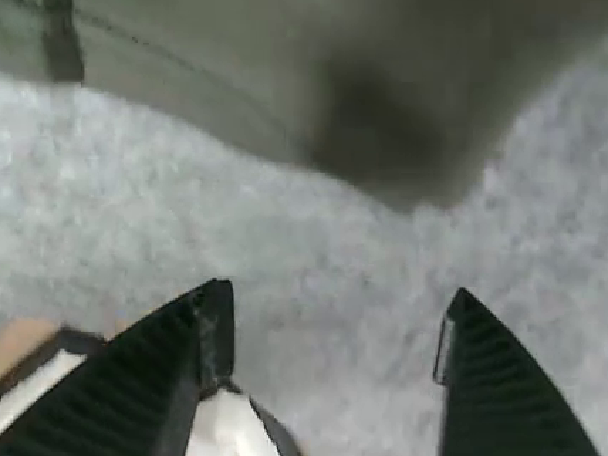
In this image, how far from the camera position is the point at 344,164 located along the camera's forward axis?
0.499 ft

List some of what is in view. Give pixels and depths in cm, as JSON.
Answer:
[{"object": "shirt", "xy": [348, 13], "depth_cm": 12.7}]

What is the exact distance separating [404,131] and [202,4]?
52 mm

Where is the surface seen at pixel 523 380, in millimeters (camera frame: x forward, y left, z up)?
(101, -34, -23)

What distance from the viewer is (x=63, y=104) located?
0.149 metres

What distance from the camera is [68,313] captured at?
203 millimetres

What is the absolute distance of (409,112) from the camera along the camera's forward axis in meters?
0.141

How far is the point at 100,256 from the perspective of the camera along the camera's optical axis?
0.602ft

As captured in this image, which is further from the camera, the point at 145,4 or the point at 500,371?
the point at 145,4

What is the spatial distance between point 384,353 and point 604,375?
0.063m

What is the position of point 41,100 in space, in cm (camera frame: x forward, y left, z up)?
(14.9, 6.2, 3.0)

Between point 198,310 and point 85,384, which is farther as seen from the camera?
point 198,310

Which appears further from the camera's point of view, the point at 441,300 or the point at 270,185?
the point at 441,300

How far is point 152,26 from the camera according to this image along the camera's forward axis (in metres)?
0.133

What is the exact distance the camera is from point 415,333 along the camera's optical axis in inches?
7.54

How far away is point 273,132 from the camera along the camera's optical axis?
148 mm

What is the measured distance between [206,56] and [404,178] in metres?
0.054

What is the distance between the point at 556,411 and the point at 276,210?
0.287 feet
